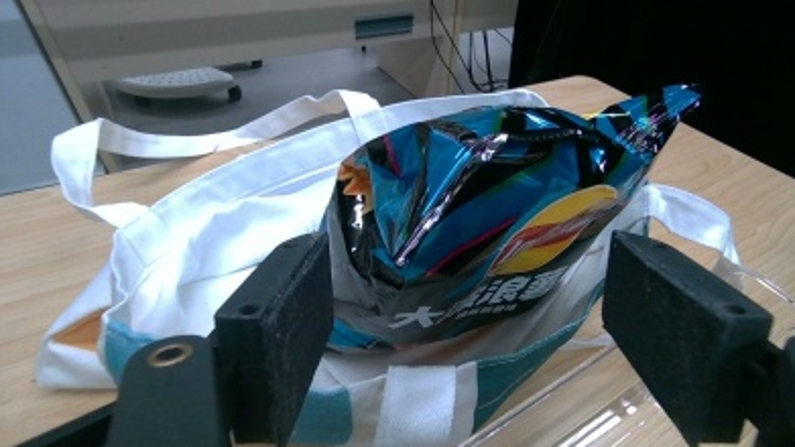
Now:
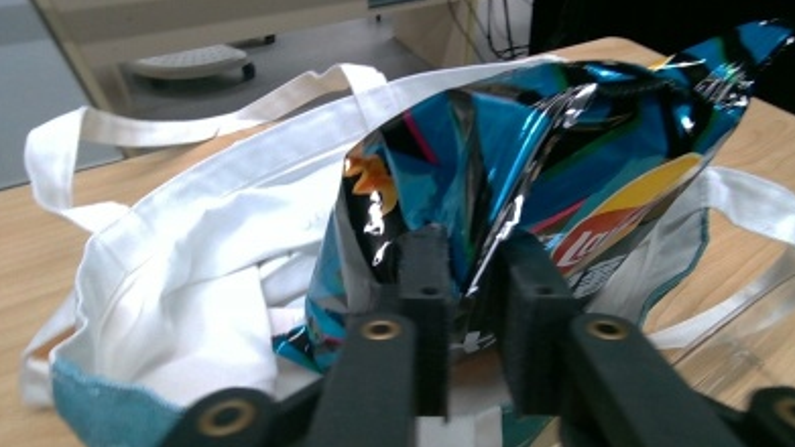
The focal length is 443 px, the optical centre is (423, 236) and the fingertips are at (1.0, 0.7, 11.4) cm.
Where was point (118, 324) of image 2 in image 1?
[140, 307]
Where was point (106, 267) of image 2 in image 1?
[129, 258]
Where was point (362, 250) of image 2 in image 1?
[345, 242]
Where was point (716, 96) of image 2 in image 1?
[634, 142]
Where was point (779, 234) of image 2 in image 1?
[708, 241]
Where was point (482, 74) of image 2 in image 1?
[465, 103]
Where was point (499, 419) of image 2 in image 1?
[475, 372]
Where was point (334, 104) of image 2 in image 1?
[333, 124]
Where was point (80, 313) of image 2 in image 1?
[120, 289]
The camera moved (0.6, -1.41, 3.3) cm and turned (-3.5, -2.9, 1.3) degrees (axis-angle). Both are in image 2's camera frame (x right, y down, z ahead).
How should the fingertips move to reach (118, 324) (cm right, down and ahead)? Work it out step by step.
In image 1: (140, 307)
Lens distortion: small
With the camera's turn undone = (140, 307) rotated by (3.5, 2.9, -1.3) degrees = (174, 284)
Shift in x = 174 − 118 = 56 px
Pixels from centre = 174 − 423 = -249 px
Depth = (focal length × move right − pixels from centre × move ahead) / shift = (443 × 0.6 − (-249) × 3.3) / 56 = (265.8 − (-821.7)) / 56 = 1087.5 / 56 = 19.4 cm
Right of the camera ≈ -13.5 cm
Down from the camera ≈ 3.9 cm
Offset = (right, down, depth) − fingertips = (-13.5, 3.9, 19.4) − (1.0, 0.7, 11.4) = (-14.5, 3.2, 8.0) cm
Between the fingers? no
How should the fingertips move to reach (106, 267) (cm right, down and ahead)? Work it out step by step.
In image 1: (129, 258)
Lens distortion: small
With the camera's turn undone = (129, 258) rotated by (3.5, 2.9, -1.3) degrees = (161, 237)
Shift in x = 161 − 106 = 55 px
Pixels from centre = 161 − 423 = -262 px
Depth = (focal length × move right − pixels from centre × move ahead) / shift = (443 × 0.6 − (-262) × 3.3) / 55 = (265.8 − (-864.6)) / 55 = 1130.4 / 55 = 20.6 cm
Right of the camera = (x − centre x) × depth / focal length = (106 − 423) × 20.6 / 443 = -14.7 cm
Down from the camera = (y − centre y) × depth / focal length = (267 − 236) × 20.6 / 443 = 1.4 cm
Offset = (right, down, depth) − fingertips = (-14.7, 1.4, 20.6) − (1.0, 0.7, 11.4) = (-15.7, 0.7, 9.2) cm
Between the fingers? no
